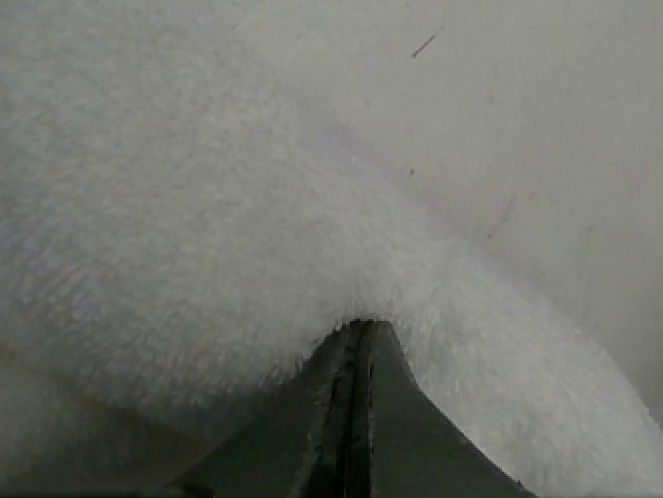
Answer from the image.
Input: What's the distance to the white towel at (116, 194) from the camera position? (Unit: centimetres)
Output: 11.7 cm.
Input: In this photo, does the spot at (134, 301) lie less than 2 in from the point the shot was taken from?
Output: Nope.
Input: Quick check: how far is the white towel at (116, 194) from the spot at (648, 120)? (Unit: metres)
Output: 0.207 m.
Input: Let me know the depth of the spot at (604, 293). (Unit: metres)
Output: 0.263 m.
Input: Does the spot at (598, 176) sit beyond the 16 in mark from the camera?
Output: Nope.
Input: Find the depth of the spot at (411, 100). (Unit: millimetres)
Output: 189 mm.
